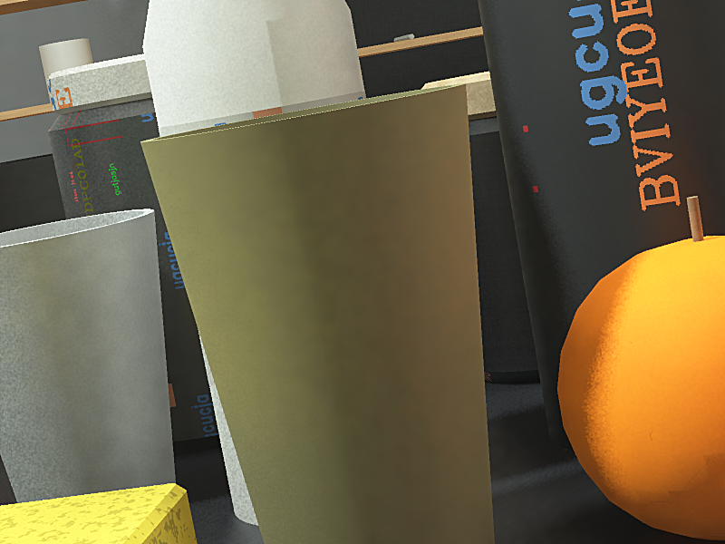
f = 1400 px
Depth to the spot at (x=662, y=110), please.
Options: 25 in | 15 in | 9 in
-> 15 in
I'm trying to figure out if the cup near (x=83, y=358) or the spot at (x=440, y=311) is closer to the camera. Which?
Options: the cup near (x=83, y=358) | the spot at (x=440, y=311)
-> the spot at (x=440, y=311)
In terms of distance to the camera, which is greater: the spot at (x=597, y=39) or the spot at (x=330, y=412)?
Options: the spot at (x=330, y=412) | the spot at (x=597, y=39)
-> the spot at (x=597, y=39)
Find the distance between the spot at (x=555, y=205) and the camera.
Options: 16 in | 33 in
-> 16 in
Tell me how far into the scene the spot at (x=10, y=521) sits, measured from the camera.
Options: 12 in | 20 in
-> 12 in
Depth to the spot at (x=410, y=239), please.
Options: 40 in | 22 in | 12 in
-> 12 in
